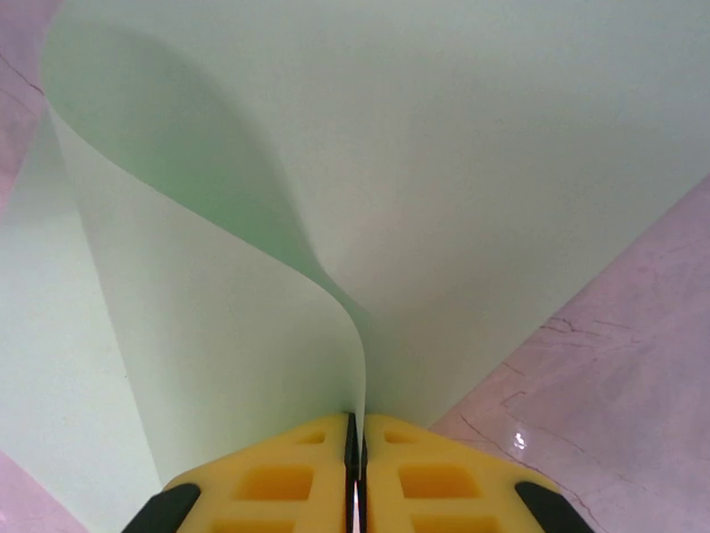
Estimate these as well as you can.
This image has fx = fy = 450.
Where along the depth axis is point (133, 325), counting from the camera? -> 9.6 centimetres.
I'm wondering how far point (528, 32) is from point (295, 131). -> 3.9 centimetres.
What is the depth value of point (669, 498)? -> 8.4 centimetres.
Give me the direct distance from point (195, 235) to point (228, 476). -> 4.5 centimetres.
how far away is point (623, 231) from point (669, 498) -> 5.3 centimetres.
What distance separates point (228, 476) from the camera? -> 6.4 centimetres.
